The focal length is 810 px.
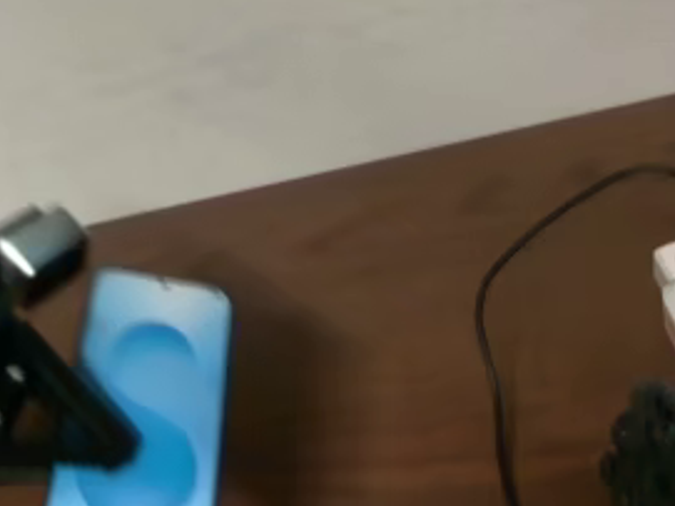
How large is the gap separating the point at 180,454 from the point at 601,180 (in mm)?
428

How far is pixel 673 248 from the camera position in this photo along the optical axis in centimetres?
55.0

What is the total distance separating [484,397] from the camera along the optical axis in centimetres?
53.6

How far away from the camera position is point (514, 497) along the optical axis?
18.80 inches

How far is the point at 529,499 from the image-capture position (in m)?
0.48

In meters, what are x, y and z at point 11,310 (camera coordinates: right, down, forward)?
(-0.145, 0.026, 0.350)

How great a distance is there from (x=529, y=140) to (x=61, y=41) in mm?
419

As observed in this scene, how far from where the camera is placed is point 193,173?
2.481 ft

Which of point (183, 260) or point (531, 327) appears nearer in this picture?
point (531, 327)

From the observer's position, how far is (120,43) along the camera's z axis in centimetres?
67.2

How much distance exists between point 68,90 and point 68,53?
3.7 cm

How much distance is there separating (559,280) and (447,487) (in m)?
0.18

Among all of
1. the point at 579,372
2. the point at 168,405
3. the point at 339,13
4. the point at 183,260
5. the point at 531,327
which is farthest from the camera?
the point at 183,260

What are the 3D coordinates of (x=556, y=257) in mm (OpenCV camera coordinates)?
(157, 2, 609)

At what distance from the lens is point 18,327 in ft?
1.15

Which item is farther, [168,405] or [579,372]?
[579,372]

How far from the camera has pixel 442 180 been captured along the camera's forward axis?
715mm

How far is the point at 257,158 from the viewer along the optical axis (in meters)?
0.75

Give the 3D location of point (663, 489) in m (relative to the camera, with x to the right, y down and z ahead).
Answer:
(0.036, 0.026, 0.096)

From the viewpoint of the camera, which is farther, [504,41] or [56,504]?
[504,41]

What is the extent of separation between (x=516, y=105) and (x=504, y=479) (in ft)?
1.16

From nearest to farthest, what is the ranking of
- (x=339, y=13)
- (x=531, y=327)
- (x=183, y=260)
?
(x=531, y=327), (x=339, y=13), (x=183, y=260)

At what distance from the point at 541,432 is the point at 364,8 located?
0.36 meters
